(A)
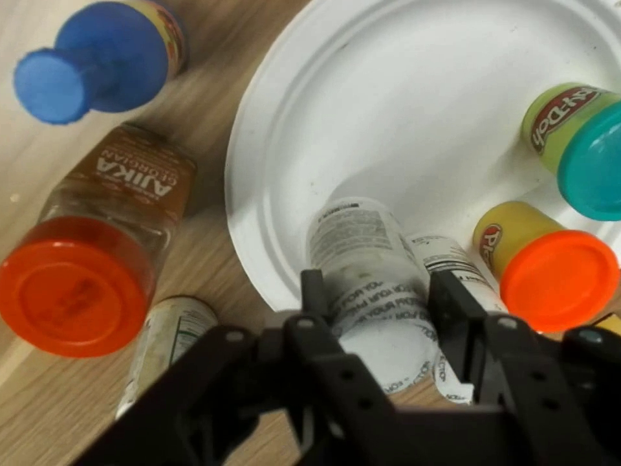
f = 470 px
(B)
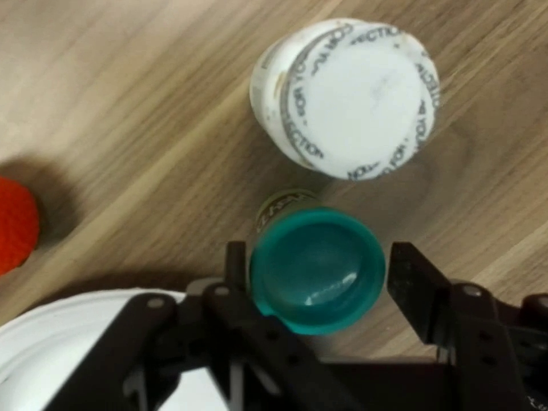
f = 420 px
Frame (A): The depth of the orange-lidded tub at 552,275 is 21.5 centimeters.
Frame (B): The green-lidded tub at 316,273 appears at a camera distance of 16.1 centimeters.
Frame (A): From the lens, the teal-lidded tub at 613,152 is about 19.0 centimeters away.
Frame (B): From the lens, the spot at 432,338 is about 13.8 centimeters away.
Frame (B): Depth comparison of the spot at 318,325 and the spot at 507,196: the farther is the spot at 507,196.
